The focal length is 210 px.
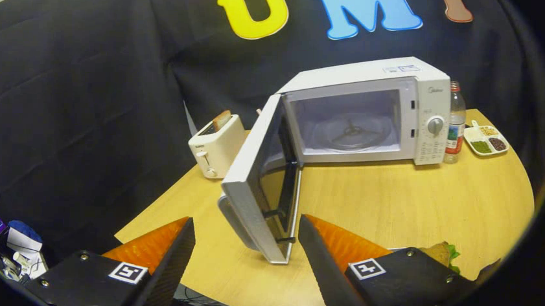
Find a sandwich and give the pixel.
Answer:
[444,253]

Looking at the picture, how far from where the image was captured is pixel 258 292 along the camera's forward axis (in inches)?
11.25

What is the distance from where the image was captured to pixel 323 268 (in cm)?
9.4

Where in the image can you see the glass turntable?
(354,132)

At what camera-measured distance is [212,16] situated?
28.41 inches

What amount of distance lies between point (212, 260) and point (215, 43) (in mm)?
927

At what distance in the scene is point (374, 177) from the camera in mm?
459

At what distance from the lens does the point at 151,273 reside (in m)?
0.069

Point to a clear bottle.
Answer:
[455, 122]

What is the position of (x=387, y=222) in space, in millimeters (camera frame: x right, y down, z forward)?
(219, 153, 337)

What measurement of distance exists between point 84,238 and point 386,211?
1.120 meters

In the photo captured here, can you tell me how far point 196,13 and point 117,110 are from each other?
0.634 m

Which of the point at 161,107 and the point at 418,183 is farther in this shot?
the point at 161,107

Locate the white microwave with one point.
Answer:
(376, 109)

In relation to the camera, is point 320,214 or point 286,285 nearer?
point 286,285

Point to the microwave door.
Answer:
(250, 180)

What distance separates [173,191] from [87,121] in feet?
1.697

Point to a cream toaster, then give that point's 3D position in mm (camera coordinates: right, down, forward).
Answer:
(216,145), at (-156, -22, 583)

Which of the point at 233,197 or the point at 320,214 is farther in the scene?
the point at 320,214

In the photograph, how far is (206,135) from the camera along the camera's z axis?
1.947ft

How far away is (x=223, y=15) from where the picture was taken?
70.6 centimetres

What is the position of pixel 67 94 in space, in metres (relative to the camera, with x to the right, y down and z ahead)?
(-0.825, -0.257, 0.520)

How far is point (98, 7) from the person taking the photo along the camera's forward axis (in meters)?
0.498
